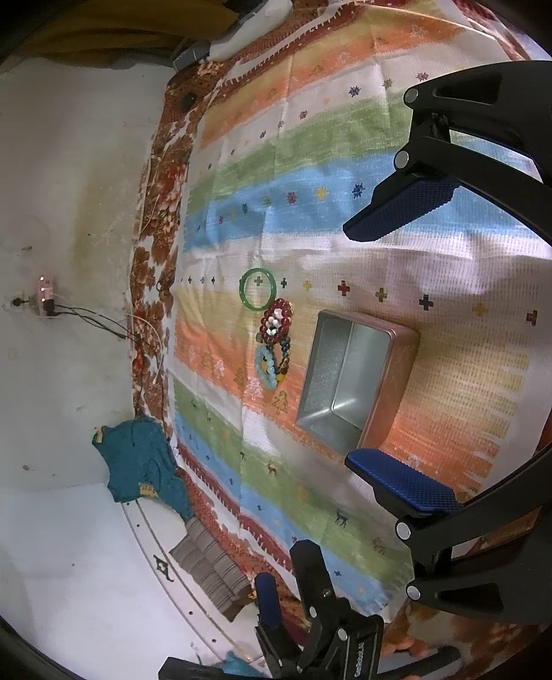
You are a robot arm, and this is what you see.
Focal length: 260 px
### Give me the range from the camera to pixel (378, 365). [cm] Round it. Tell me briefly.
29 centimetres.

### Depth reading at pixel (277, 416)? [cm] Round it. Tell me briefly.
Somewhere near 43 centimetres.

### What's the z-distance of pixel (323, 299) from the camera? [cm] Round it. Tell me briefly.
About 35 centimetres.

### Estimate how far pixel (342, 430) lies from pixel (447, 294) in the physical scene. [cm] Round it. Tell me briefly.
Somewhere around 19 centimetres.

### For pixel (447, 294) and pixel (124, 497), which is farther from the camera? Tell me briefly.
Pixel (124, 497) is further.

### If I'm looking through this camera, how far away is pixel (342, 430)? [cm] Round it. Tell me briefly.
I'd say 29 centimetres.

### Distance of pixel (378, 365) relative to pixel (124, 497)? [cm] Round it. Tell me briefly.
Estimated: 132 centimetres.

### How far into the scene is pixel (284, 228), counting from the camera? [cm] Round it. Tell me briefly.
Roughly 39 centimetres.

